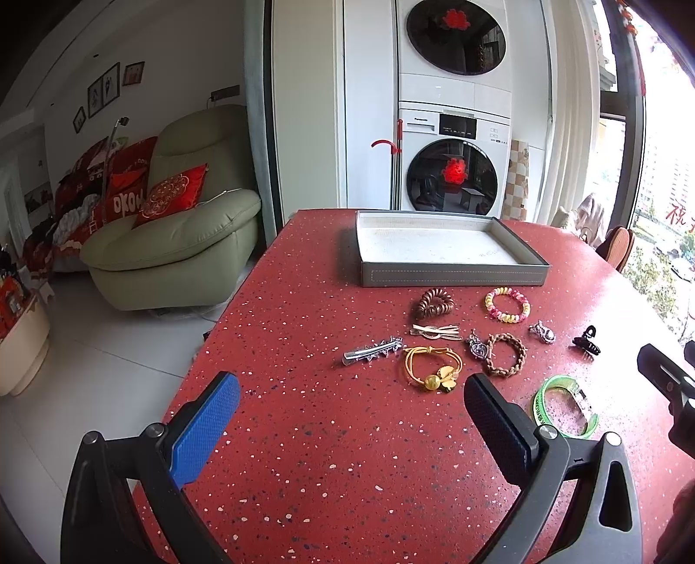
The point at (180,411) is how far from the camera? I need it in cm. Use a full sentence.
The camera is separated from the point at (180,411) by 7.4 centimetres.
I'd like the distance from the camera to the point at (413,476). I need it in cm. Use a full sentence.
The camera sees the point at (413,476) at a depth of 15.4 centimetres.
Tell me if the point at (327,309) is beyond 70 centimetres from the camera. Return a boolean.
False
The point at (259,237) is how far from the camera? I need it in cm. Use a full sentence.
The range from the camera to the point at (259,237) is 122.8 centimetres.
